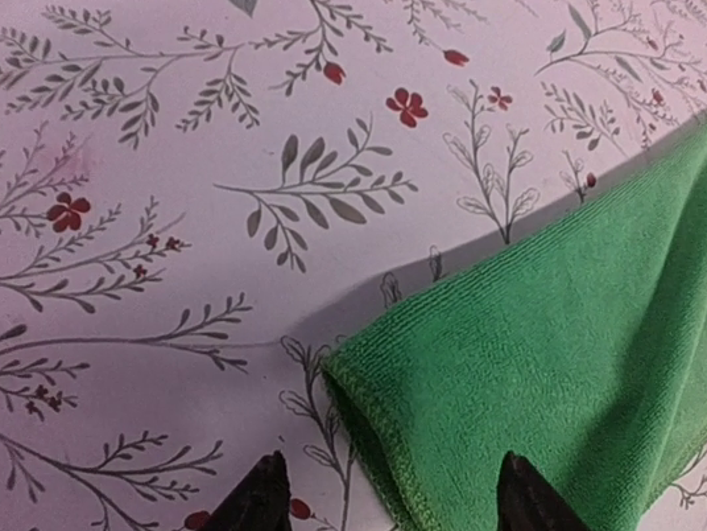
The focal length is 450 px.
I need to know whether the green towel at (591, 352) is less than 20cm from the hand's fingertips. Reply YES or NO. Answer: YES.
